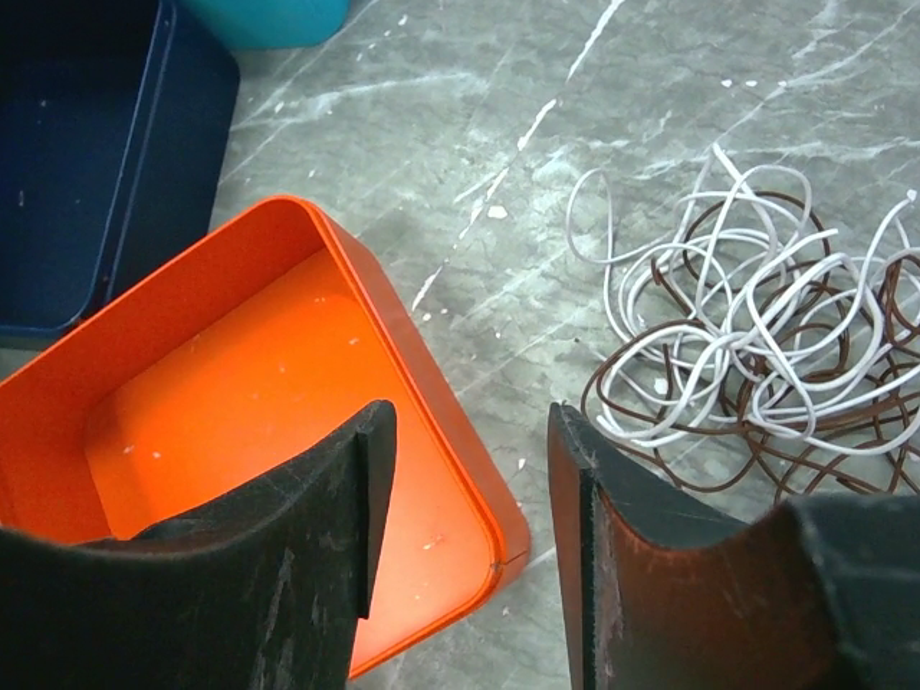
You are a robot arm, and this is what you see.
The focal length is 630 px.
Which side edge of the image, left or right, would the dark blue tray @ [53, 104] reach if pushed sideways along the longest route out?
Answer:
Right
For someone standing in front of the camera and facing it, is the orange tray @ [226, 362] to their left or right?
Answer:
Right
